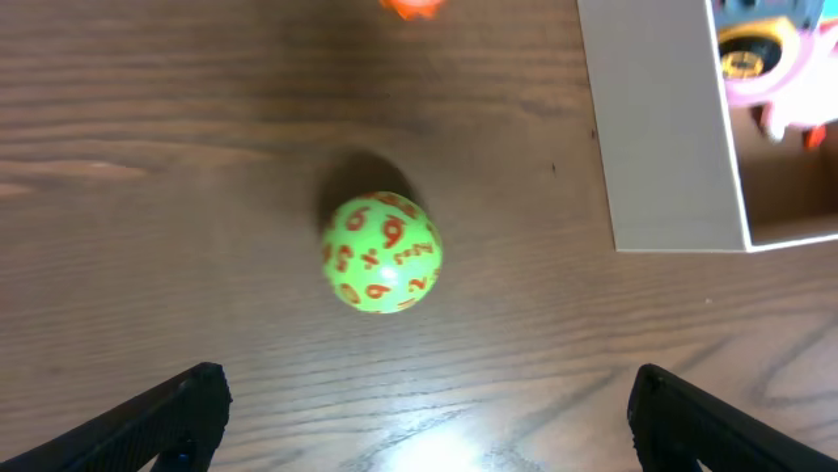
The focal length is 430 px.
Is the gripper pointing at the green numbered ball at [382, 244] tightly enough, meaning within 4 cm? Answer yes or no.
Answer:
Yes.
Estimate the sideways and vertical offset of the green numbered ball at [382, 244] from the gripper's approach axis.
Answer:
1.9 cm to the left, 2.2 cm down.
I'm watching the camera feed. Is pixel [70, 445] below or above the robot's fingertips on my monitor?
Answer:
Below.
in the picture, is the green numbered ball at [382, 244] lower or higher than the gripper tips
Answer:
Higher.
